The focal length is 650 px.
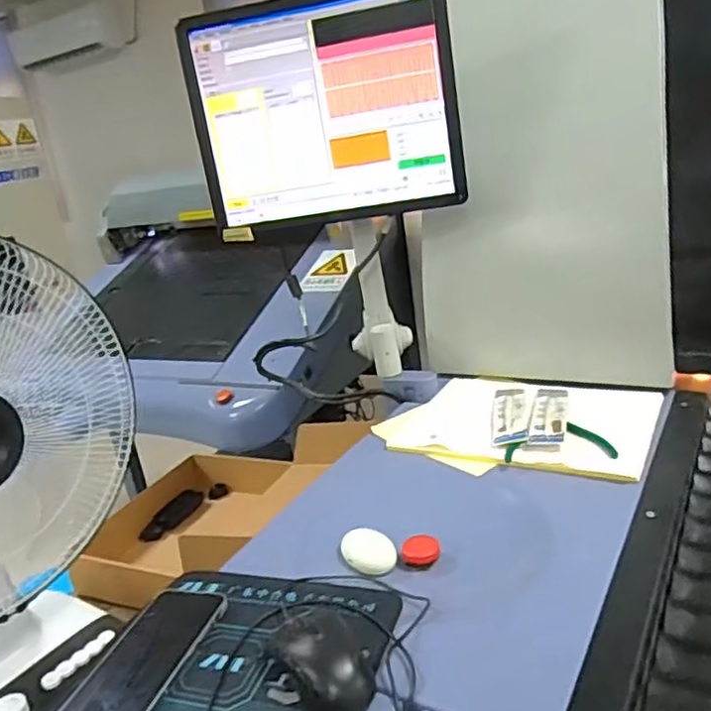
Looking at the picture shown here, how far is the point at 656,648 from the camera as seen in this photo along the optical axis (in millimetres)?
503

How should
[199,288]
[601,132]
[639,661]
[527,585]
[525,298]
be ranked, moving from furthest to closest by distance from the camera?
1. [199,288]
2. [525,298]
3. [601,132]
4. [527,585]
5. [639,661]

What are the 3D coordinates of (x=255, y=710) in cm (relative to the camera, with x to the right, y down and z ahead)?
(-7.5, 26.8, 50.0)

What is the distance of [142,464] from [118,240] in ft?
2.85

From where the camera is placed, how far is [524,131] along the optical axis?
90.2 centimetres

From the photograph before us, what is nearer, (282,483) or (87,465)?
(87,465)

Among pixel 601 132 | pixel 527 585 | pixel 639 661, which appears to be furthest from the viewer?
pixel 601 132

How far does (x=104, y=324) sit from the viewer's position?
0.93 metres

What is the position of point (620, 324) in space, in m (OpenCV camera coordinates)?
(0.377, -0.044, 0.922)

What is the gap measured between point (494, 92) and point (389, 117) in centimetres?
16.4

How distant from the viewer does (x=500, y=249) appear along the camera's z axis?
96.9 centimetres

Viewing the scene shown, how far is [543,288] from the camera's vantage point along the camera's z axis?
0.95 m

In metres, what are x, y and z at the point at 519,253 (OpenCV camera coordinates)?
(0.242, -0.151, 0.955)

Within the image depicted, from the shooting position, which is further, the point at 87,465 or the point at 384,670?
the point at 87,465

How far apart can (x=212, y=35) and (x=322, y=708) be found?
33.17 inches

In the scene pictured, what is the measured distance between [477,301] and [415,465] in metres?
0.31

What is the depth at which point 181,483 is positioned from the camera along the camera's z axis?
4.545 feet

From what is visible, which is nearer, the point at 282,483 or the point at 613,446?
the point at 613,446

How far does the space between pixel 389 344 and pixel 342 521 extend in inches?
14.27

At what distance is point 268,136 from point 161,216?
5.575ft

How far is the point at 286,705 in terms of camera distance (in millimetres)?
499

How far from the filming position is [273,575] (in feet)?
2.22

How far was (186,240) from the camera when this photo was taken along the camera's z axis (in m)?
2.58
